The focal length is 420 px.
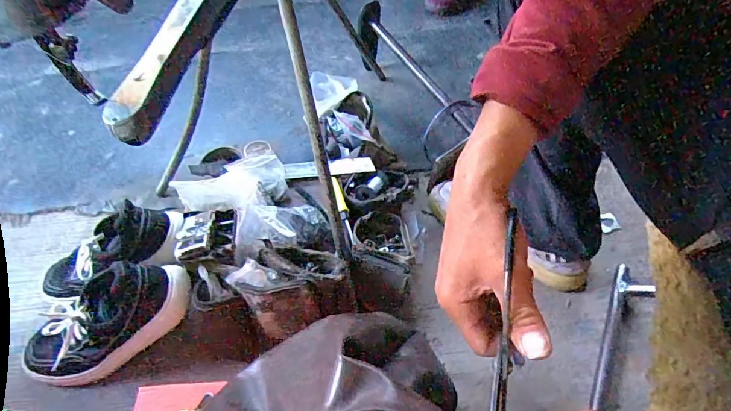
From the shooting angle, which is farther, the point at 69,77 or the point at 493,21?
the point at 493,21

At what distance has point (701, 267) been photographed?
32.3cm

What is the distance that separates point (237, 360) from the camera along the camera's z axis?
0.547 meters

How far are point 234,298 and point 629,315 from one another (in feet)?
1.771

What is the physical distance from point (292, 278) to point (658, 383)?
384 mm

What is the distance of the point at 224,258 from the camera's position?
54.3 cm

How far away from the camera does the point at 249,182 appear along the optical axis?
0.624 m

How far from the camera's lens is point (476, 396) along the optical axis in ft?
1.785

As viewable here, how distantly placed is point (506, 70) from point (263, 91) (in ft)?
2.051

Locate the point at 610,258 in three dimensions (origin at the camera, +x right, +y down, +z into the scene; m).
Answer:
(0.377, 0.081, 0.645)

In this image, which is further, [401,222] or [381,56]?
[381,56]

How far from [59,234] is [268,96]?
436 millimetres

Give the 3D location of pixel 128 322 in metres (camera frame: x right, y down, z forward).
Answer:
(-0.302, 0.149, 0.533)

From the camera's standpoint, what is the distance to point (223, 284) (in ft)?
1.776

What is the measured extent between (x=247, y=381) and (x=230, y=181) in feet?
1.010

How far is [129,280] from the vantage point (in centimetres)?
54.2

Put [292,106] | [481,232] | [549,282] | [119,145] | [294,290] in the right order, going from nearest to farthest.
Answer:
[481,232] < [294,290] < [549,282] < [119,145] < [292,106]

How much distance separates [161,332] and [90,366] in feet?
0.320

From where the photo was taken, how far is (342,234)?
1.977 ft

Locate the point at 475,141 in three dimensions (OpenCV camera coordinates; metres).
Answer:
(0.084, -0.049, 0.319)

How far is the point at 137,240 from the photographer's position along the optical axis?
0.566 m

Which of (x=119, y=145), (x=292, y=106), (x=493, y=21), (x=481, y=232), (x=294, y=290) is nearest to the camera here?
(x=481, y=232)
